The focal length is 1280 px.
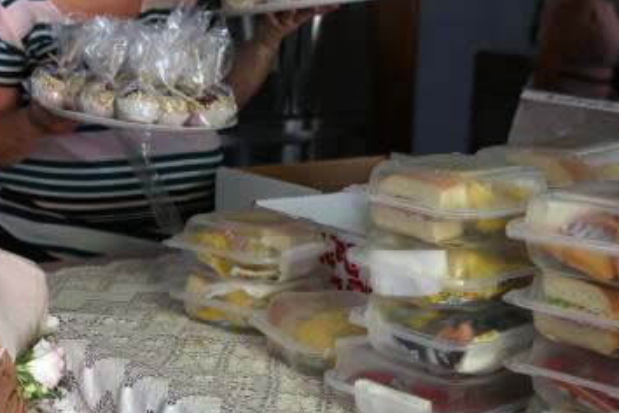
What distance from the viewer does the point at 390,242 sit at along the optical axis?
140 centimetres

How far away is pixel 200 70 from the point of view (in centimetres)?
193

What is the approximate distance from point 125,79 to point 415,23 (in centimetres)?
374

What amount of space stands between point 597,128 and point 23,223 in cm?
97

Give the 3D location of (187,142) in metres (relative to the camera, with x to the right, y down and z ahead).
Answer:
(-0.21, -0.11, 2.23)

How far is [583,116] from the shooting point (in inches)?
76.8

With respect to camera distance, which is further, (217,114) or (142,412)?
(217,114)

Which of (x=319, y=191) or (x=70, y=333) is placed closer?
(x=70, y=333)

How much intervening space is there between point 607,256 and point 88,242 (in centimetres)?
115

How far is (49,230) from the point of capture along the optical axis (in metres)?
2.17

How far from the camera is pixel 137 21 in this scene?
1.93 meters

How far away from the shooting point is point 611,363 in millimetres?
1244

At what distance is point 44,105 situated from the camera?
1845 millimetres

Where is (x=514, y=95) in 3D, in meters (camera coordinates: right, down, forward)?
(0.97, -0.52, 6.05)

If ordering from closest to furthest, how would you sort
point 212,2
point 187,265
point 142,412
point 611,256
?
point 611,256 < point 142,412 < point 187,265 < point 212,2

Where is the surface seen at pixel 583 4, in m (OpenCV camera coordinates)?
(1.02, -0.76, 4.82)

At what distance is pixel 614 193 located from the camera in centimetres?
127

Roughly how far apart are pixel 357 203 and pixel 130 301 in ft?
1.21

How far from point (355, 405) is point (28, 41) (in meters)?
1.02

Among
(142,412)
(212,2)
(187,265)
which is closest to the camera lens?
(142,412)

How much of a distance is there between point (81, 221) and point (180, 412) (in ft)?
2.64

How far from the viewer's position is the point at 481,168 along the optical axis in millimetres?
1419

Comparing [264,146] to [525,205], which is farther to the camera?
[264,146]
